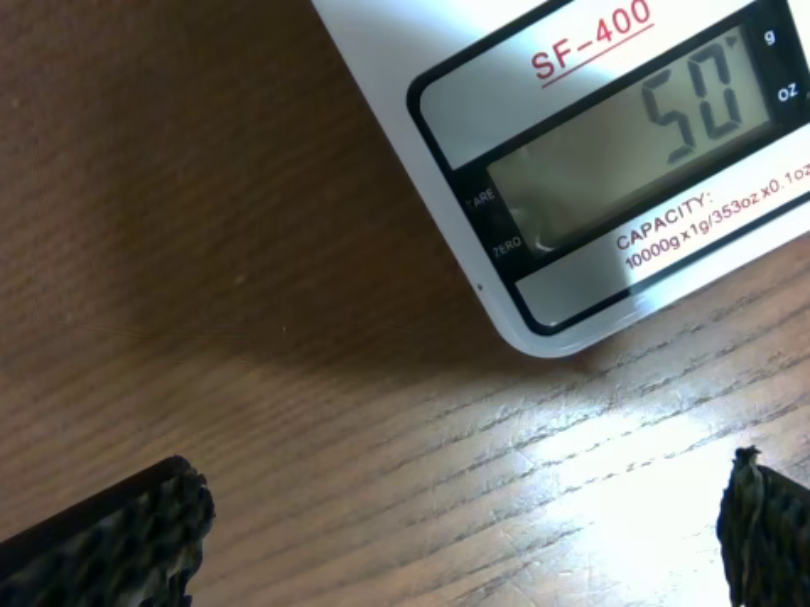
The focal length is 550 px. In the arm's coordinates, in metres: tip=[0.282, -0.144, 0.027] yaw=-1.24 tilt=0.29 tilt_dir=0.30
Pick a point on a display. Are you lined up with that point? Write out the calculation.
Display: pixel (689, 115)
Going straight down, the gripper lands at: (461, 416)
Error right in the picture ≈ 0.042 m
Error up in the picture ≈ 0.068 m
Picture right, in the arm's axes = (cos(yaw), sin(yaw)) = (cos(-1.24), sin(-1.24)) = (0.325, -0.946)
Picture up, in the arm's axes = (-sin(yaw), cos(yaw)) = (0.946, 0.325)
Move = error right × picture right + error up × picture up = 0.042 × (0.325, -0.946) + 0.068 × (0.946, 0.325) = (0.078, -0.018) m
Goal = tip + move = (0.282, -0.144) + (0.078, -0.018) = (0.360, -0.162) m
Length of the move = √(0.078² + (-0.018)²) = 0.080 m
Lined up (within 0.02 m)? 0.080 ≥ 0.02, so no
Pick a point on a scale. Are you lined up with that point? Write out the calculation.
Scale: pixel (631, 137)
Going straight down, the gripper lands at: (461, 416)
Error right in the picture ≈ 0.032 m
Error up in the picture ≈ 0.064 m
Picture right, in the arm's axes = (cos(yaw), sin(yaw)) = (cos(-1.24), sin(-1.24)) = (0.325, -0.946)
Picture up, in the arm's axes = (-sin(yaw), cos(yaw)) = (0.946, 0.325)
Move = error right × picture right + error up × picture up = 0.032 × (0.325, -0.946) + 0.064 × (0.946, 0.325) = (0.071, -0.009) m
Goal = tip + move = (0.282, -0.144) + (0.071, -0.009) = (0.353, -0.153) m
Length of the move = √(0.071² + (-0.009)²) = 0.072 m
Lined up (within 0.02 m)? 0.072 ≥ 0.02, so no
